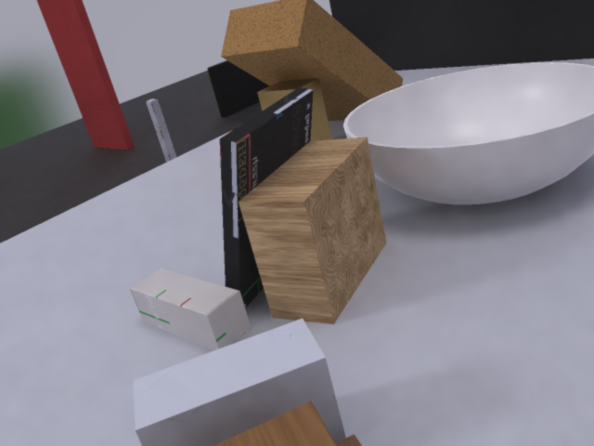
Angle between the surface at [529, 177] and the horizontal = 56°
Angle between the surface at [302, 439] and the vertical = 81°
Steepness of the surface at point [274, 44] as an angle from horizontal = 53°
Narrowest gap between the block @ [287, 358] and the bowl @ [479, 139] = 157 mm
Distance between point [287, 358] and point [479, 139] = 343 mm
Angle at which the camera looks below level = 24°
